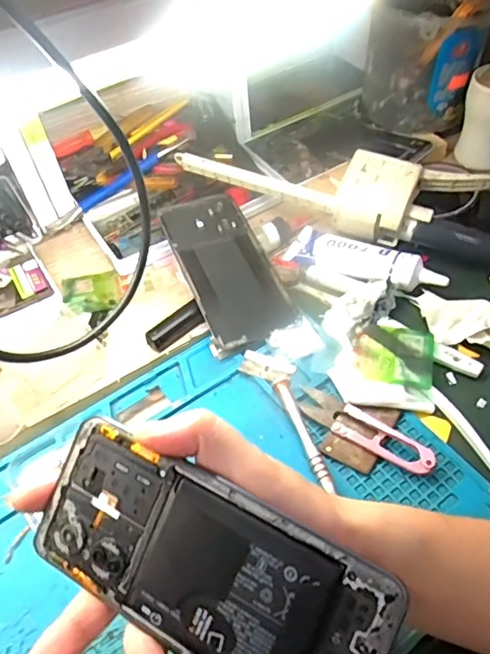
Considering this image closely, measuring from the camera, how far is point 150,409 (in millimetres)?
397

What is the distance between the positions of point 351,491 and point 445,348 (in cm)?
13.3

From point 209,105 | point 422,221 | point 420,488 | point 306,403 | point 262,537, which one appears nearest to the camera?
point 262,537

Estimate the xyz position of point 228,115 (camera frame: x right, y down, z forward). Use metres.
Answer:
(-0.016, -0.217, 0.573)

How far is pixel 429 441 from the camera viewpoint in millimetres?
368

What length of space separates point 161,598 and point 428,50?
0.51 m

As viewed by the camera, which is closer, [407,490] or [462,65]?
[407,490]

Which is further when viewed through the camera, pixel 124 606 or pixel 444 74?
pixel 444 74

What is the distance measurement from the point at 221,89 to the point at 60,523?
1.508 ft

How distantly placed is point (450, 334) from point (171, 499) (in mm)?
280

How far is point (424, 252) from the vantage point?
1.536 ft

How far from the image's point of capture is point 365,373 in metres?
0.40

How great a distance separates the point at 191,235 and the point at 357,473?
24.2 centimetres

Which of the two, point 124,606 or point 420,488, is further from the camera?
point 420,488

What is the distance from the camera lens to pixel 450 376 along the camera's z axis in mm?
401

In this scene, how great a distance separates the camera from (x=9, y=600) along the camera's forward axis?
324mm

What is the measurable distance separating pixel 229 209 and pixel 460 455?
282 mm

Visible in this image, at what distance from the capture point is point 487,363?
1.310 feet

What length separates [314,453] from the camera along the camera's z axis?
0.36 metres

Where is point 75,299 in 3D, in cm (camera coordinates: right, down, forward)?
(-14.6, -2.3, 47.9)

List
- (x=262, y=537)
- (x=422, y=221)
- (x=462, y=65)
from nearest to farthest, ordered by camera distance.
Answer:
(x=262, y=537), (x=422, y=221), (x=462, y=65)

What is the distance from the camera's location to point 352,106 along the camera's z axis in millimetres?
607

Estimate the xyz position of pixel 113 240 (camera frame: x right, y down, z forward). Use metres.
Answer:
(-0.123, -0.081, 0.523)
